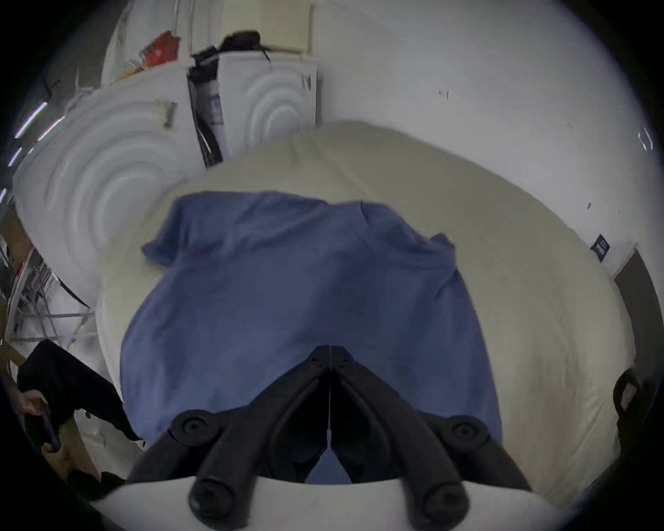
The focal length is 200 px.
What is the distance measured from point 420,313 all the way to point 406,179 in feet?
0.898

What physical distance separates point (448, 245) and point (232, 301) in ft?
0.823

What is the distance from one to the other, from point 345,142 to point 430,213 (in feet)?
1.047

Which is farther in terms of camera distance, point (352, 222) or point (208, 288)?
point (352, 222)

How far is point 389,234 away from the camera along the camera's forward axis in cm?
21.1

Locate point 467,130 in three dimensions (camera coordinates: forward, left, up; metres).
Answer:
(0.596, -0.603, 0.606)

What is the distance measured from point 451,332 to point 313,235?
0.174m

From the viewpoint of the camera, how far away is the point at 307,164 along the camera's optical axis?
34.2 centimetres

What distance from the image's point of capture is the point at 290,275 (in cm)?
18.5

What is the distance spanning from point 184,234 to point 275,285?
15.1cm

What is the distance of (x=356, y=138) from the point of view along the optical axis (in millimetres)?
485

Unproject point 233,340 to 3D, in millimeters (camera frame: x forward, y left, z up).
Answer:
(145, 83, -62)

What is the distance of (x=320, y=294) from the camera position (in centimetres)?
17.4

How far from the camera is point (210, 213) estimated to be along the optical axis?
22.3 cm

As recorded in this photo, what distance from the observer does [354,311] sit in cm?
16.6

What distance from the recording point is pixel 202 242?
0.660 feet

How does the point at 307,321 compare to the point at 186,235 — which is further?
the point at 186,235

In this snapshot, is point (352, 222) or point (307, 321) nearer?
point (307, 321)

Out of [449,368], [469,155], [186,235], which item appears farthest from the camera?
[469,155]

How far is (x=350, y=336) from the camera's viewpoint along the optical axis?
152 mm

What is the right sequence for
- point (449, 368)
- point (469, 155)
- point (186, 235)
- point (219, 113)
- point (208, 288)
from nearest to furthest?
1. point (449, 368)
2. point (208, 288)
3. point (186, 235)
4. point (219, 113)
5. point (469, 155)

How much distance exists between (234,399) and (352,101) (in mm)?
1153

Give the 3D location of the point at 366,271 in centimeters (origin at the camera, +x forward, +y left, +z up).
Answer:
(19.3, -3.4, -0.5)
